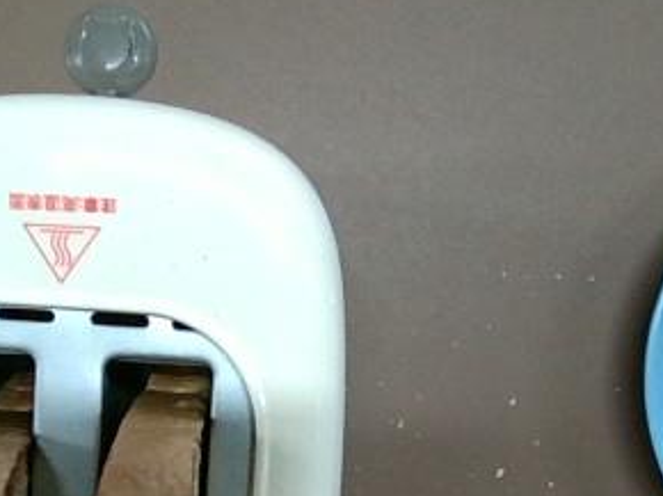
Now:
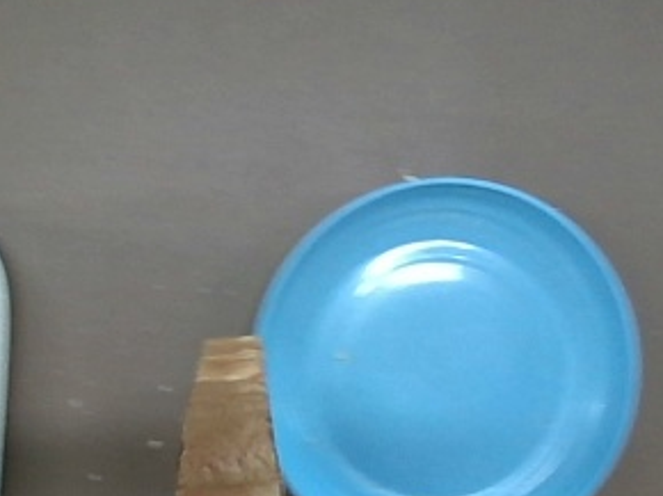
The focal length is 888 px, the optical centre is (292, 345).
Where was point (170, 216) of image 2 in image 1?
[517, 184]
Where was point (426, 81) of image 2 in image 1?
out of view
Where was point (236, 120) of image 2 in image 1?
[598, 61]
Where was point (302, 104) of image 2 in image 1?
out of view
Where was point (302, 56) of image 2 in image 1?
out of view
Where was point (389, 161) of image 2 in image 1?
out of view
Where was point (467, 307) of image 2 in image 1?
out of view
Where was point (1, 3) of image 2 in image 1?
out of view
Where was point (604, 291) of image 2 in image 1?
out of view
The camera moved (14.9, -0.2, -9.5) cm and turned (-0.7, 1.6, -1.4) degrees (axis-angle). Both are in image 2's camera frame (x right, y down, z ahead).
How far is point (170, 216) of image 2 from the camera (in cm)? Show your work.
Match in image 1: (517, 184)
Lens distortion: small
With the camera's turn undone = (517, 184) rotated by (0.7, -1.6, 1.4) degrees = (495, 179)
Shift in x = 495 - 170 = 325 px
Pixels from centre = 495 - 292 = 203 px
Depth = (focal length × move right - pixels from centre × move ahead) / shift = (888 × 14.9 - 203 × (-9.5)) / 325 = (13231.2 - (-1928.5)) / 325 = 15159.7 / 325 = 46.6 cm
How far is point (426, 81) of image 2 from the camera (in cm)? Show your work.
Match in image 1: out of view, so can't triangulate
Depth ≈ 46.7 cm
